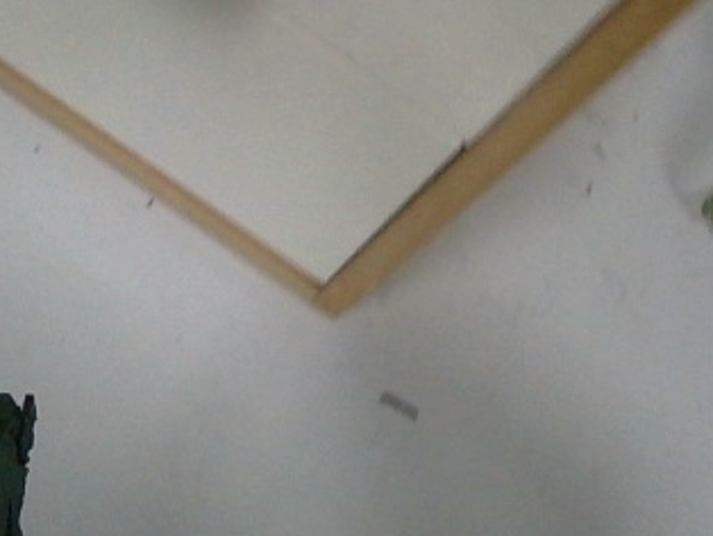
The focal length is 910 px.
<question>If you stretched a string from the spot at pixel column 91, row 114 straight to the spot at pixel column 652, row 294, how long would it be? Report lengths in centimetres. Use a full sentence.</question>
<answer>The direct distance between the spot at pixel column 91, row 114 and the spot at pixel column 652, row 294 works out to 25.8 centimetres.</answer>
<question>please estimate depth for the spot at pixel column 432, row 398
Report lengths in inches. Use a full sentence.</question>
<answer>The depth of the spot at pixel column 432, row 398 is 13.7 inches.</answer>
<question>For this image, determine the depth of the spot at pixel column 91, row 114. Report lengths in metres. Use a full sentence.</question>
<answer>The spot at pixel column 91, row 114 appears at a camera distance of 0.305 metres.</answer>
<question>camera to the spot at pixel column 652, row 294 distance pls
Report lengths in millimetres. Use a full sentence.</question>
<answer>From where the picture was taken, the spot at pixel column 652, row 294 is about 417 millimetres away.</answer>
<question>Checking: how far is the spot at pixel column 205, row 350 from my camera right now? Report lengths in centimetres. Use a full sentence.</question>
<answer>The estimated depth of the spot at pixel column 205, row 350 from the camera is 31.5 centimetres.</answer>
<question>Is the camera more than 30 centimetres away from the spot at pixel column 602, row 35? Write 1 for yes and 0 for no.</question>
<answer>0</answer>
